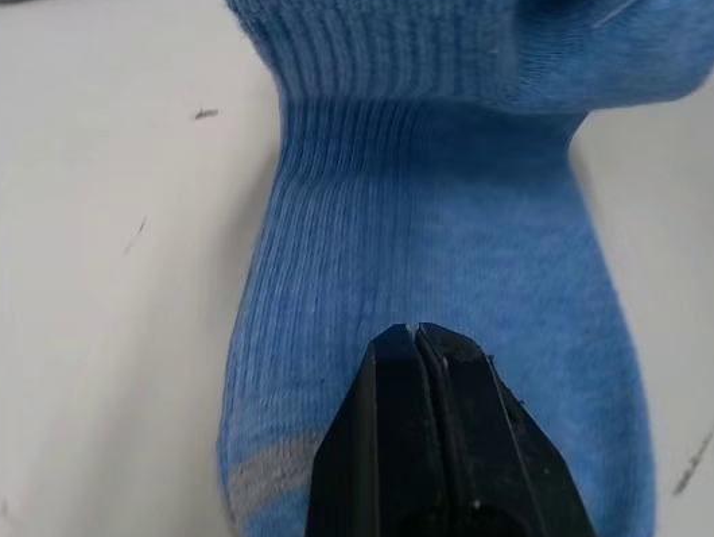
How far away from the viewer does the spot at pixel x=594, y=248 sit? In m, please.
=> 0.122
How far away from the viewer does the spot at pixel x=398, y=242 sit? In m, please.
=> 0.118
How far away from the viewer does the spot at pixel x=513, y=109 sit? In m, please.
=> 0.116
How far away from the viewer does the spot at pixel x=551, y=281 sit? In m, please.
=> 0.116
